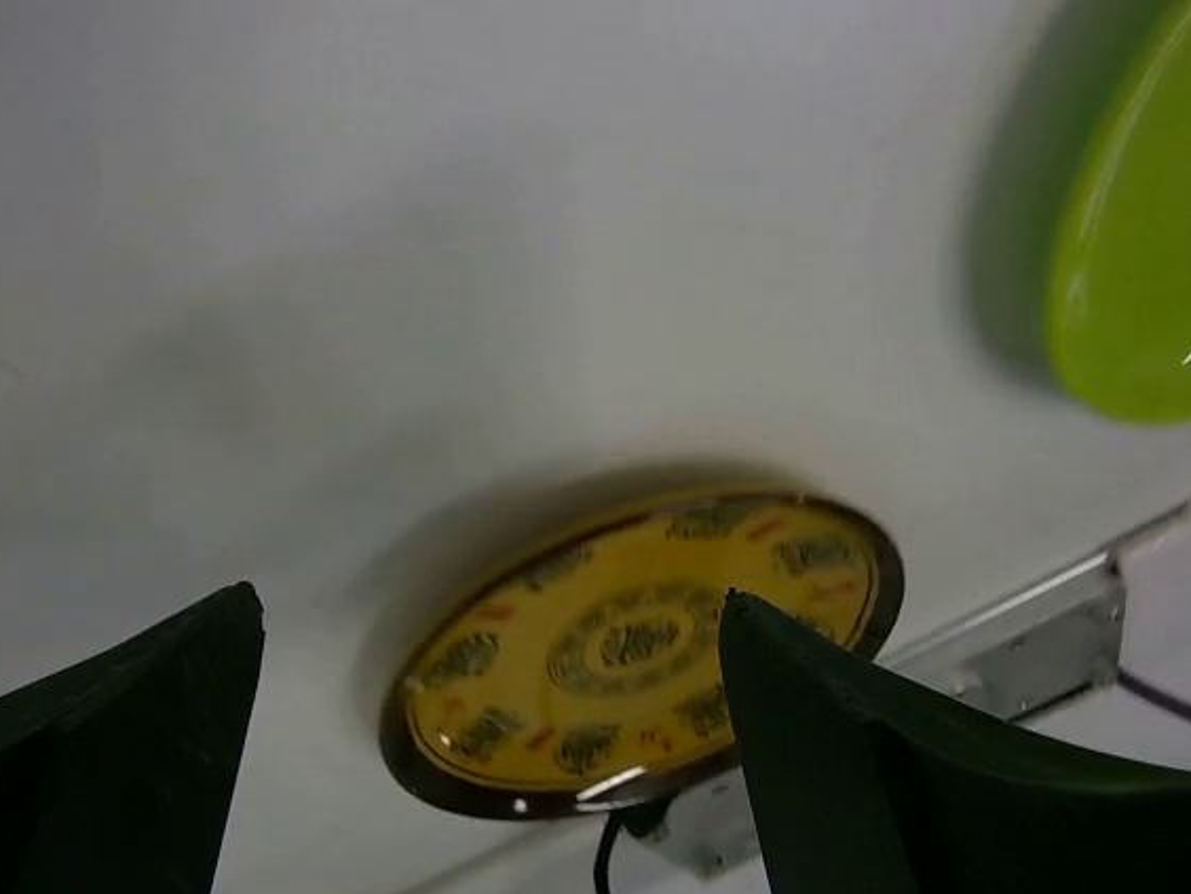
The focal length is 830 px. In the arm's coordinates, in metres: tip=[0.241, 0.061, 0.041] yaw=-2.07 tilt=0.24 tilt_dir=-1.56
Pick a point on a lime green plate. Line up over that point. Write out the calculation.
Lime green plate: at (1124, 305)
Going straight down, the gripper lands at: (462, 467)
Error right in the image ~ 0.150 m
Error up in the image ~ 0.024 m
Image right, in the arm's axes = (cos(yaw), sin(yaw)) = (cos(-2.07), sin(-2.07)) = (-0.479, -0.878)
Image up, in the arm's axes = (-sin(yaw), cos(yaw)) = (0.878, -0.479)
Move = error right * image right + error up * image up = 0.150 * (-0.479, -0.878) + 0.024 * (0.878, -0.479) = (-0.051, -0.143) m
New position = tip + move = (0.241, 0.061) + (-0.051, -0.143) = (0.190, -0.082) m
Length of the move = sqrt((-0.051)**2 + (-0.143)**2) = 0.152 m
Lined up to begin with (within 0.02 m)? 0.152 >= 0.02, so no
